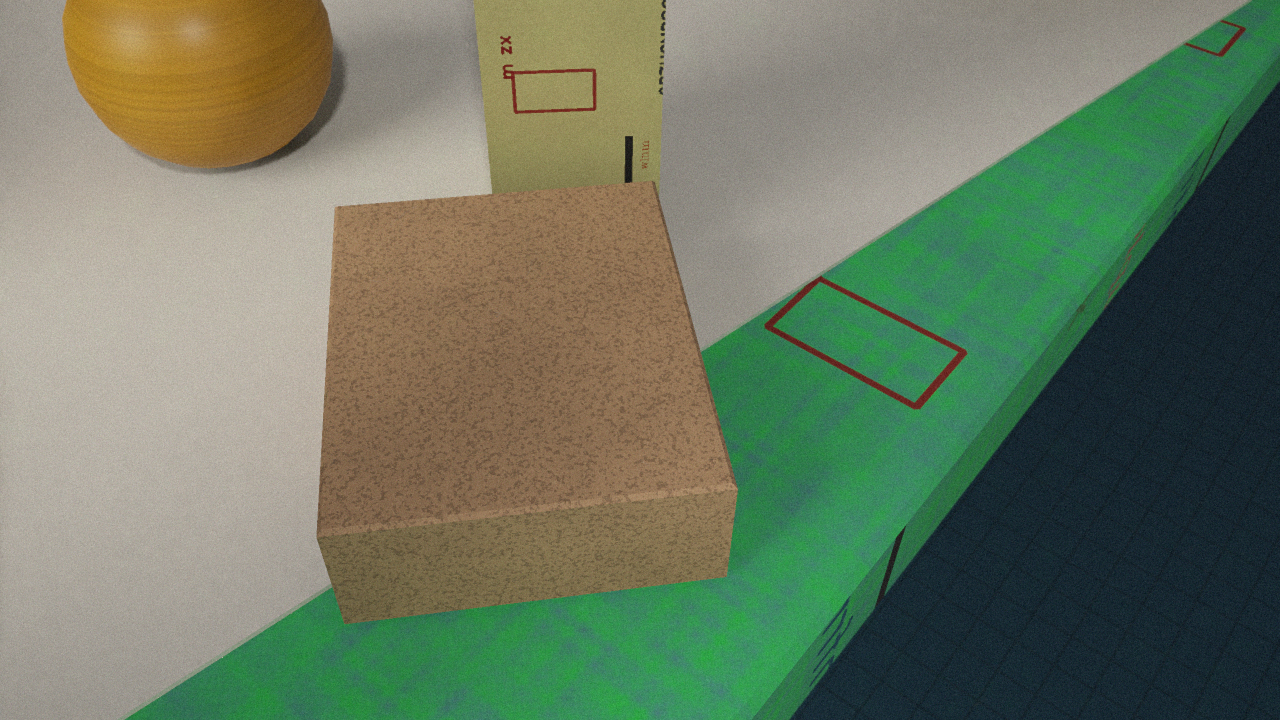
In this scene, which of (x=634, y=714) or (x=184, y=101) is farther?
(x=184, y=101)

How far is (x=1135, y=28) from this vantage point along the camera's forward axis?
1.100ft

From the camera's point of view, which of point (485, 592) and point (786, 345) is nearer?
point (485, 592)

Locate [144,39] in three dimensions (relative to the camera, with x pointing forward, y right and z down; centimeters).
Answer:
(23.9, -10.6, -6.8)

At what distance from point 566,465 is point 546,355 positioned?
0.083 feet

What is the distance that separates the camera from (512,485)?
178 mm

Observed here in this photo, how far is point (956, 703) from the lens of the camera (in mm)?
1155

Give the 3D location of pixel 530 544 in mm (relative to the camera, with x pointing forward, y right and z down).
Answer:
(181, -18, 30)

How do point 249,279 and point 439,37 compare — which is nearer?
point 249,279

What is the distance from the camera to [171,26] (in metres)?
0.24

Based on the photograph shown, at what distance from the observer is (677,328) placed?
204 mm

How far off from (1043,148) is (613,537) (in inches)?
6.97

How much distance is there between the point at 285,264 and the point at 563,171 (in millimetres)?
68

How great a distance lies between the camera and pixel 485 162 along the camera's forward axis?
28.3 cm

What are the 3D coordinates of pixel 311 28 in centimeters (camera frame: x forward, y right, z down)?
(25.9, -7.6, -7.7)

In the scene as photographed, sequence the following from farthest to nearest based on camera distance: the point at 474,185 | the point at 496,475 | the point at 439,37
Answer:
1. the point at 439,37
2. the point at 474,185
3. the point at 496,475

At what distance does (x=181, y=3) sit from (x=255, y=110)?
2.7 centimetres

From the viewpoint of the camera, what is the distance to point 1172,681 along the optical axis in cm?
117.7

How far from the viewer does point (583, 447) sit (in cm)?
18.4

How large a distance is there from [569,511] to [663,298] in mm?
51

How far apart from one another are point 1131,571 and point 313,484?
124.7 centimetres

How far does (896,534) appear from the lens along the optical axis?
20.9cm

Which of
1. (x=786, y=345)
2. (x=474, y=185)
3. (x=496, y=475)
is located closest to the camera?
(x=496, y=475)
